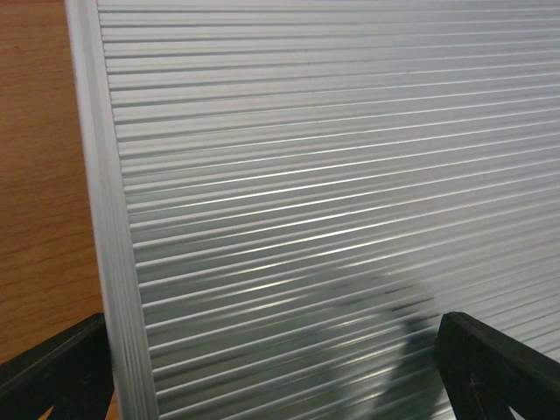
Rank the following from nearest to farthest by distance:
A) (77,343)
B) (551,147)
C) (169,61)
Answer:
(77,343)
(169,61)
(551,147)

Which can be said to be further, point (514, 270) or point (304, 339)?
point (514, 270)

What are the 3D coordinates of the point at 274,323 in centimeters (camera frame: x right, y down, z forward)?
(-0.1, 2.9, 8.8)

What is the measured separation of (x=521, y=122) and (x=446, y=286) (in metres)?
0.07

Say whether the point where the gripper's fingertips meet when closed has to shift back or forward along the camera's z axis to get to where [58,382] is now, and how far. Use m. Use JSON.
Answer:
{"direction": "back", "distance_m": 0.025}

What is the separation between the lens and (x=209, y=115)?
0.10 metres

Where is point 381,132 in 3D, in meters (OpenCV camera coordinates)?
(0.033, -0.025, 0.107)

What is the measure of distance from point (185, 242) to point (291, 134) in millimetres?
43

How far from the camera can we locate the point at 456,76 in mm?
119

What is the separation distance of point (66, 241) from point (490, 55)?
175 millimetres

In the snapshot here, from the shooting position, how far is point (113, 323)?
7.9 centimetres

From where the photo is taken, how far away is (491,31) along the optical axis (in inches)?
5.02

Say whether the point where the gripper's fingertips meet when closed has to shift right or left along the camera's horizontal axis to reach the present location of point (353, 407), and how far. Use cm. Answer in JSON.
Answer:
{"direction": "right", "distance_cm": 1.9}

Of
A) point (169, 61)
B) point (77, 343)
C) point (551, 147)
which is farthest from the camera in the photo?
point (551, 147)

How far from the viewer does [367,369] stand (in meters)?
0.09

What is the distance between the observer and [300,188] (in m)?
0.10

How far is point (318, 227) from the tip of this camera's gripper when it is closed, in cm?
3.2

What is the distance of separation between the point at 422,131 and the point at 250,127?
0.185 ft

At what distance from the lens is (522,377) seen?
0.06 metres

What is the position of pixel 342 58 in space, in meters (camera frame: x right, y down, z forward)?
(0.021, -0.049, 0.110)

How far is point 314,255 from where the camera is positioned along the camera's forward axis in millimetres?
94

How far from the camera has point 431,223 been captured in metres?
0.10

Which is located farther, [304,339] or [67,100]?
[67,100]

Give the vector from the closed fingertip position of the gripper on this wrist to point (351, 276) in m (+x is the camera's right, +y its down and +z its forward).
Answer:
(0.020, -0.016, 0.000)

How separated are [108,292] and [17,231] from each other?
0.08 metres

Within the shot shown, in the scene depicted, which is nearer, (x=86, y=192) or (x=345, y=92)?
(x=345, y=92)

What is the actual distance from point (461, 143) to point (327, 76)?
0.05m
